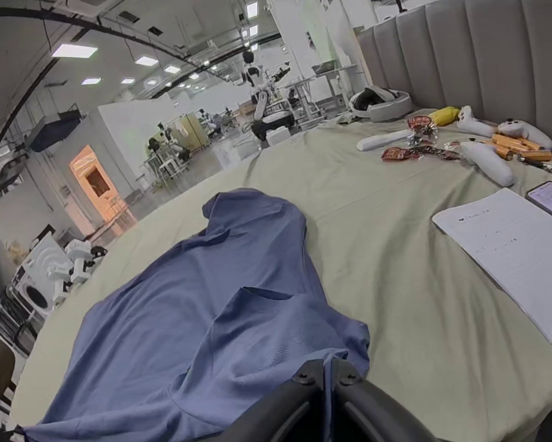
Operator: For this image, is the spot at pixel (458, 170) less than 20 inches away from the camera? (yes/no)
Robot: yes
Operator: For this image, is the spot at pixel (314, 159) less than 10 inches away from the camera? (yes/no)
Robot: no
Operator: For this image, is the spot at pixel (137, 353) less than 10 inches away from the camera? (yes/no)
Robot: no
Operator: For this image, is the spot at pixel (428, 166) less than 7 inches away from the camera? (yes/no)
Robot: no
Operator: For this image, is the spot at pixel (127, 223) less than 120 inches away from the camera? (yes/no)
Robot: no
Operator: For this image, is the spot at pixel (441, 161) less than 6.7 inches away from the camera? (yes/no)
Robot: no
